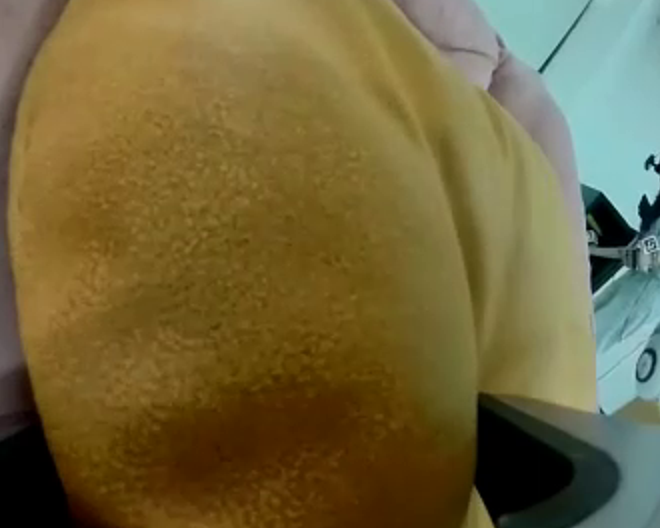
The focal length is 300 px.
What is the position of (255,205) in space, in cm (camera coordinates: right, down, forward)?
(-1.4, -1.1, 5.5)

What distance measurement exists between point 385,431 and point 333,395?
14 millimetres

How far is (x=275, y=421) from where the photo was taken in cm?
5.1

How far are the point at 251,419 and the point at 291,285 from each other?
0.026 metres

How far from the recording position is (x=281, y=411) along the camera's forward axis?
51mm

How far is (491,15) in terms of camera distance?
794mm

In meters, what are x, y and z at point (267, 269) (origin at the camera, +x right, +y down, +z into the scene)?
(-0.012, 0.001, 0.055)

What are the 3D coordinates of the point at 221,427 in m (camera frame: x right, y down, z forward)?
(-0.019, 0.029, 0.047)

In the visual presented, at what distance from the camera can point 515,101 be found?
1.031ft

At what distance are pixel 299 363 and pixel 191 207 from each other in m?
0.035

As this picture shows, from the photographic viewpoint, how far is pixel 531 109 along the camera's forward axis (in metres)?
0.317

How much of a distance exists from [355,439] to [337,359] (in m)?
0.017

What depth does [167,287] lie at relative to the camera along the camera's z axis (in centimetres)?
4.8

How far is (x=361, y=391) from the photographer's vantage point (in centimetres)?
5.7

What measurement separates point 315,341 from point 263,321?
0.034 feet

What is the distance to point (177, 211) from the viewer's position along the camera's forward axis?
50mm

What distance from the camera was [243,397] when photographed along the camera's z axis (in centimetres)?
5.0
